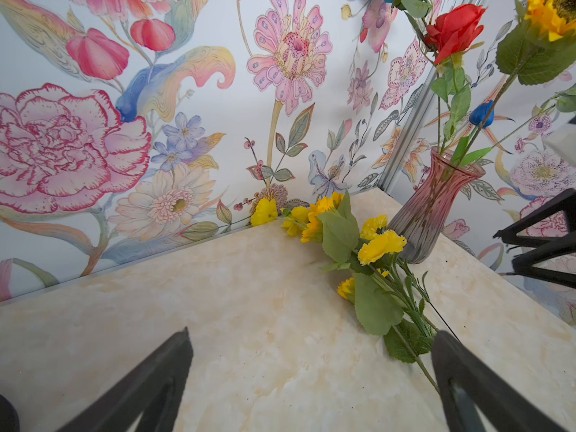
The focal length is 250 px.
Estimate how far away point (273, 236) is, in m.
0.473
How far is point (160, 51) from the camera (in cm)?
26.0
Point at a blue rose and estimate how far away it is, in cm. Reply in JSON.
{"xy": [480, 112], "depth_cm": 44.3}
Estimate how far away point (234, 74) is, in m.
0.324
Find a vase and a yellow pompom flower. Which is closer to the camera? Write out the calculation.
Vase: at (419, 220), depth ≈ 49.5 cm
Yellow pompom flower: at (387, 243), depth ≈ 33.5 cm
Comparison: 33.5 < 49.5
Answer: yellow pompom flower
